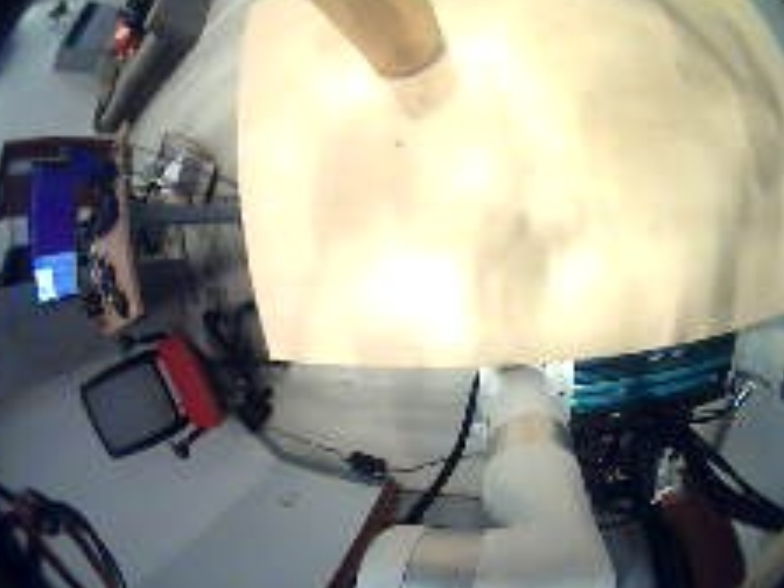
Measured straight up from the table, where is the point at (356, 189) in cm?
0.0 centimeters
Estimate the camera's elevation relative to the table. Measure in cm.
31.6 centimeters
